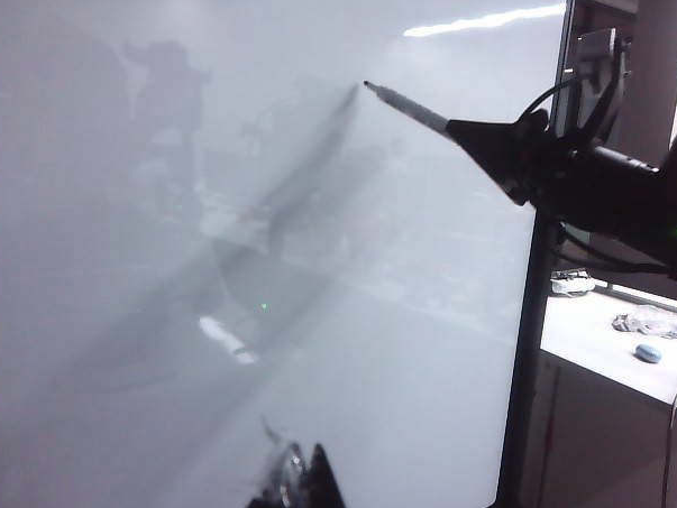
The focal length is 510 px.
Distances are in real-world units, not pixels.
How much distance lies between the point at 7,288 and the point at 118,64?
0.167 m

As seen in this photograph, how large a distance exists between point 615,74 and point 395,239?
26.8 cm

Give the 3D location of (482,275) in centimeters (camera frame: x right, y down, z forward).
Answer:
(18.8, 2.8, 66.0)

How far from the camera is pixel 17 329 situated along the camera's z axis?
0.357m

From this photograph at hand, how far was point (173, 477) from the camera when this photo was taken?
452 millimetres

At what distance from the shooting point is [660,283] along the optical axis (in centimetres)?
158.2

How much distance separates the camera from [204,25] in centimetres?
38.1

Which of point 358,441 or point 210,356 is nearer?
point 210,356

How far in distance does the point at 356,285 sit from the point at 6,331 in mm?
305

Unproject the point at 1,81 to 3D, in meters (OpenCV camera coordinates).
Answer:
(-0.202, -0.104, 0.313)

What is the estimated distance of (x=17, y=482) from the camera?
37.9 cm

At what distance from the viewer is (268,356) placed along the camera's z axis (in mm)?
487

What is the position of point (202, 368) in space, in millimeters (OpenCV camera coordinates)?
(-118, 100, 447)

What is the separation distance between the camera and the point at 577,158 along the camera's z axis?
0.344 metres

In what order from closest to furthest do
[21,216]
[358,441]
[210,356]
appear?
[21,216]
[210,356]
[358,441]

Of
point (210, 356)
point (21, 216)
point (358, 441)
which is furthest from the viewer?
point (358, 441)

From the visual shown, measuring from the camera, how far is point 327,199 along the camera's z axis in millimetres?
489

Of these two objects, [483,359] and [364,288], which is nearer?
[364,288]

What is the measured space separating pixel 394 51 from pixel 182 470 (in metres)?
0.437

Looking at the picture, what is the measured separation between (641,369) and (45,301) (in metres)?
1.157

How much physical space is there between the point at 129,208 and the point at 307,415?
0.279 m

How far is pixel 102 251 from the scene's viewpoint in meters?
0.377

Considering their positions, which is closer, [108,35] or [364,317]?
[108,35]
